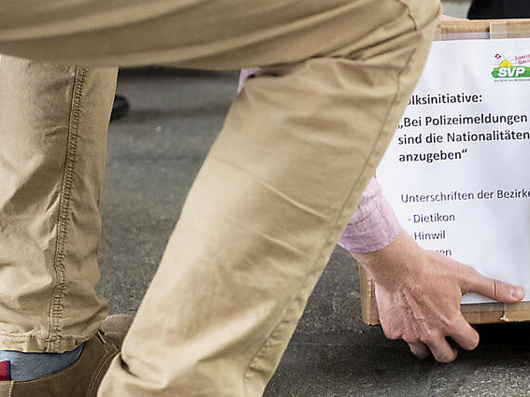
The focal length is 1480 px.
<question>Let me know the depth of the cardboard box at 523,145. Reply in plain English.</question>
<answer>The cardboard box at 523,145 sits about 1.63 metres away.</answer>
